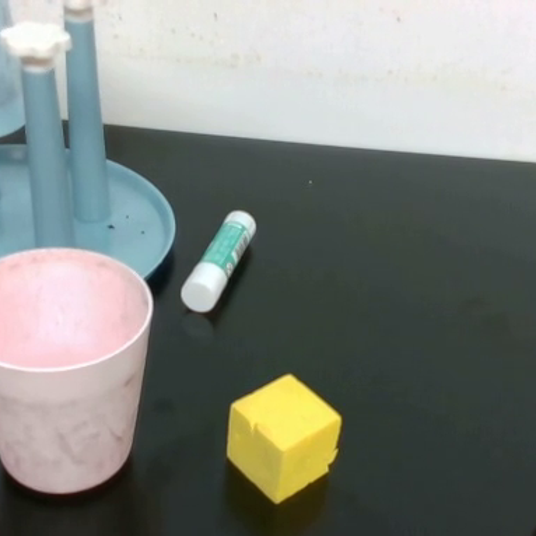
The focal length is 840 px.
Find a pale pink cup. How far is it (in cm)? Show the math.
Location: (49, 322)
Endpoints: (28, 251), (112, 475)
Apparent size = √((112 − 28)² + (475 − 251)²) = 239 px
True size ≈ 10.0 cm
Distance from the camera = focal length × true size / apparent size = 840 × 10.0 / 239 = 35.1 cm
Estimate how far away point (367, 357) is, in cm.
43.6
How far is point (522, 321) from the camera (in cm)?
47.2
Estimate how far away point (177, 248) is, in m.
0.495
